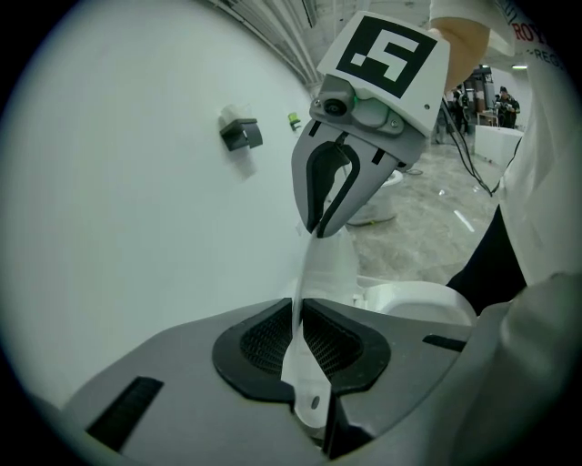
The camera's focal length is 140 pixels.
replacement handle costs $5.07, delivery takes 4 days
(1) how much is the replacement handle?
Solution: it's $5.07
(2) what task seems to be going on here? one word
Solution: handover
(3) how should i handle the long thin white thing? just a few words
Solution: grip it gently, don't bend it
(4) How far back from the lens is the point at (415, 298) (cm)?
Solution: The camera is 34.6cm from the point at (415, 298).
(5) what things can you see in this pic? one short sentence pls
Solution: there are two grippers, a long thin white handle with a hole in its end, a small dark fixture on the wall, and some white fixtures on a shiny floor.
